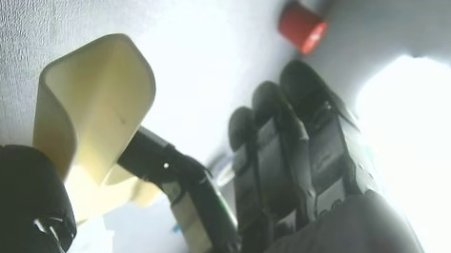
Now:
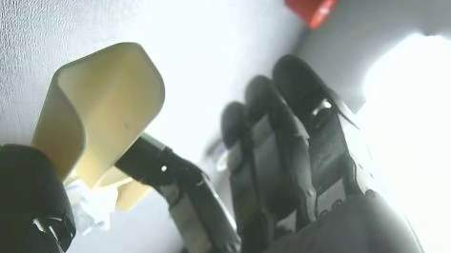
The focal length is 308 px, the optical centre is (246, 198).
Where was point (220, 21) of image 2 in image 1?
[216, 52]
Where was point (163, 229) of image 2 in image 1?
[167, 241]
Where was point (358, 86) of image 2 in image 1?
[351, 104]
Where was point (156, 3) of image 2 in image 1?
[155, 42]
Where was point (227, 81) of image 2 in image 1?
[225, 103]
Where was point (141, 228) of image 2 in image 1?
[145, 242]
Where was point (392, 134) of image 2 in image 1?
[386, 150]
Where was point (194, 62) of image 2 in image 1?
[192, 89]
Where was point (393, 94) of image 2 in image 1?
[385, 112]
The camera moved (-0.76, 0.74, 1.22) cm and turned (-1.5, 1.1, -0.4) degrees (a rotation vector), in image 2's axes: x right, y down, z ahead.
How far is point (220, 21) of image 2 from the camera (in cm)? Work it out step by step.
Match in image 1: (216, 52)
Lens distortion: small
Corrected for the turn = (216, 52) rotated by (1.5, -1.1, 0.4) degrees = (211, 41)
Parallax in y = 41 - 21 = 20 px
Pixels from centre = 41 - 198 = -157 px
Depth = (focal length * move down - pixels from centre * move ahead) / parallax = (308 * 0.74 - (-157) * 1.22) / 20 = (227.92 - (-191.54)) / 20 = 419.46 / 20 = 21.0 cm
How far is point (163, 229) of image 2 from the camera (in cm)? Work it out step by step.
Match in image 1: (167, 241)
Lens distortion: small
Corrected for the turn = (167, 241) rotated by (1.5, -1.1, 0.4) degrees = (161, 232)
Parallax in y = 232 - 229 = 3 px, too small to triangulate
Estimated depth ≈ 43.9 cm
